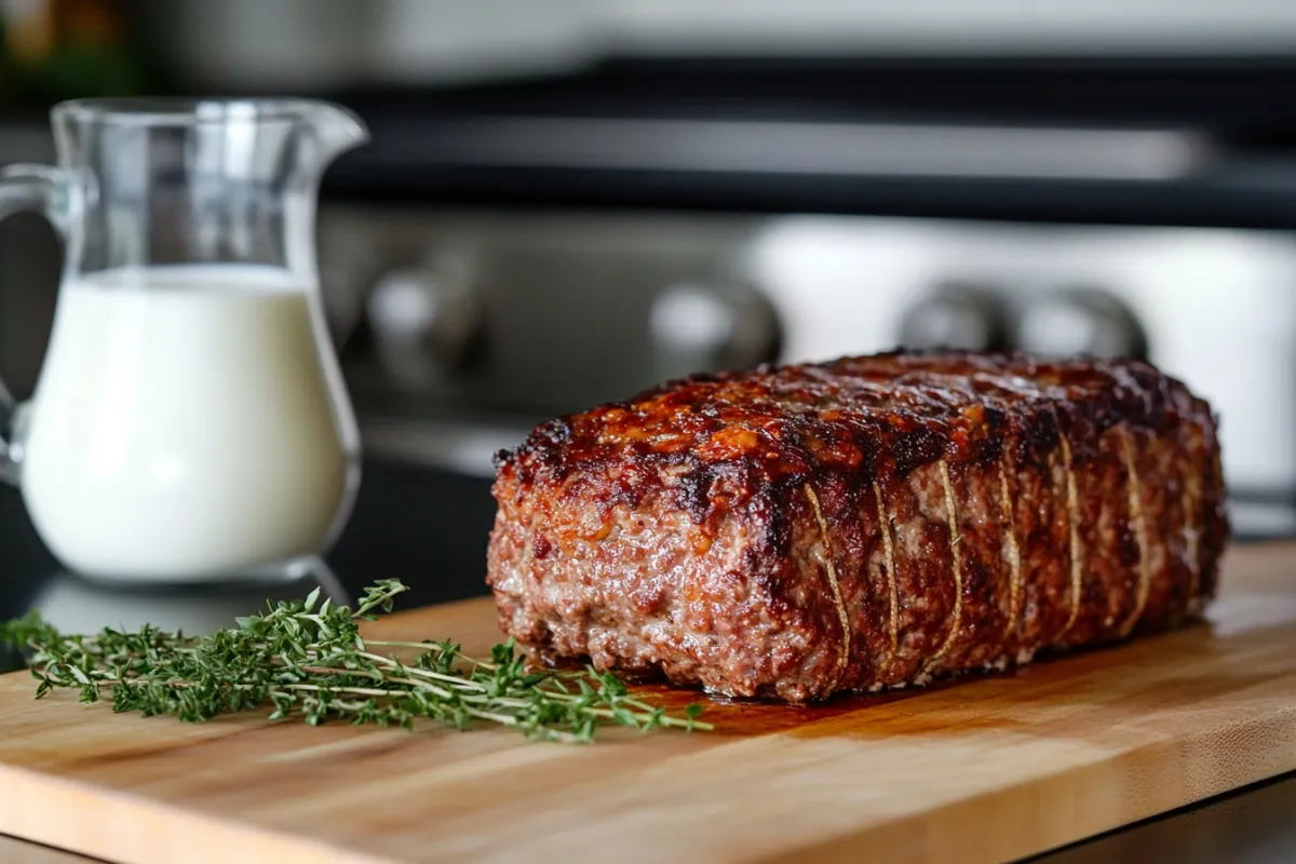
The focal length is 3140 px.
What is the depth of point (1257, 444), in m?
1.265
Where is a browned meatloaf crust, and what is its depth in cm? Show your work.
Position in the image: (861, 524)
Endpoints: (493, 554), (1224, 493)
Span in pixels = √((1224 − 493)² + (554 − 493)²) = 734 px
True span ≈ 18.4 cm
Depth = focal length × true span / span in pixels = 3140 × 18.4 / 734 = 78.7 cm
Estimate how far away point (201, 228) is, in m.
0.892
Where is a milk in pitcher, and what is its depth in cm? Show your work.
Position in the image: (184, 426)
Endpoints: (37, 526), (322, 326)
Span in pixels = √((322 − 37)² + (526 − 326)²) = 348 px
True span ≈ 9.8 cm
Depth = focal length × true span / span in pixels = 3140 × 9.8 / 348 = 88.4 cm
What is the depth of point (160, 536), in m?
0.877
